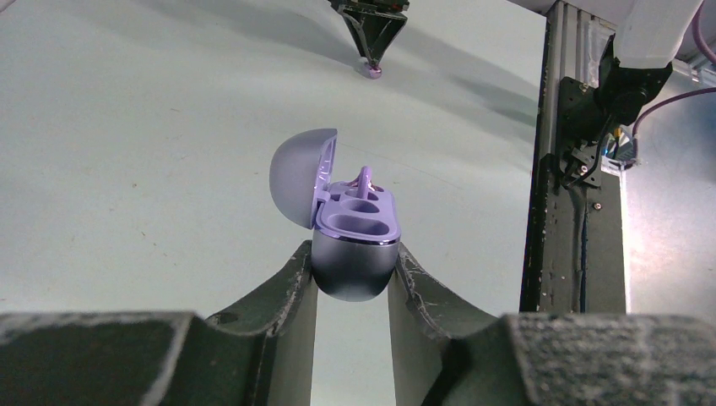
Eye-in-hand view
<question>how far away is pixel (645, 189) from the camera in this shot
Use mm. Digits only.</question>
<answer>548</answer>
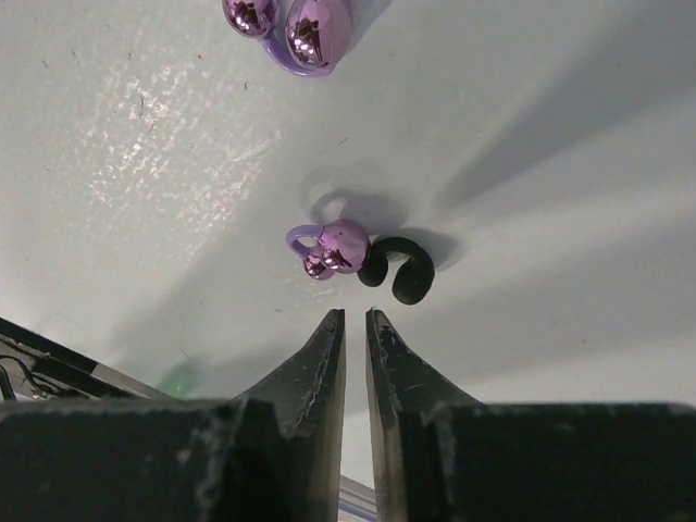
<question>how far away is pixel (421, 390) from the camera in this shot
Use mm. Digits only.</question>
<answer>81</answer>
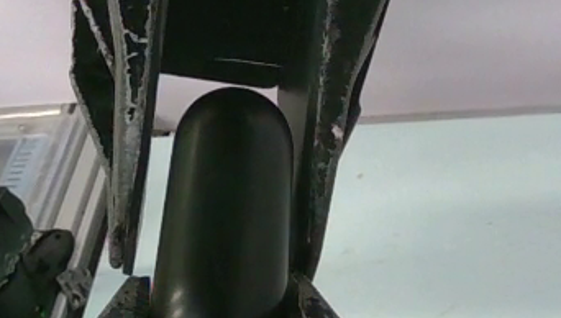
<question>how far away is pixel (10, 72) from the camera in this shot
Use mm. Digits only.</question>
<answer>838</answer>
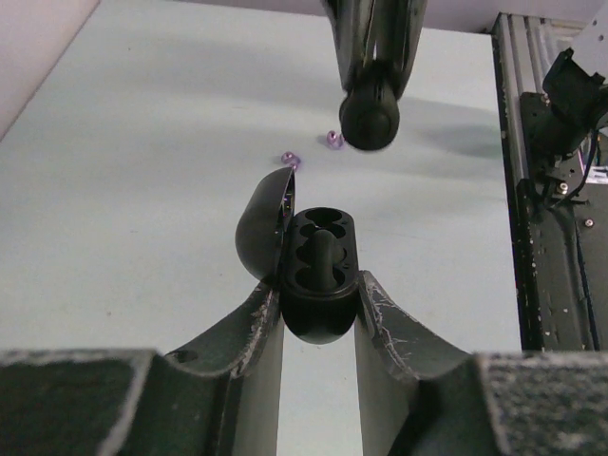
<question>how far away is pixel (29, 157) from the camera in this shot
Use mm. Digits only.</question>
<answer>578</answer>
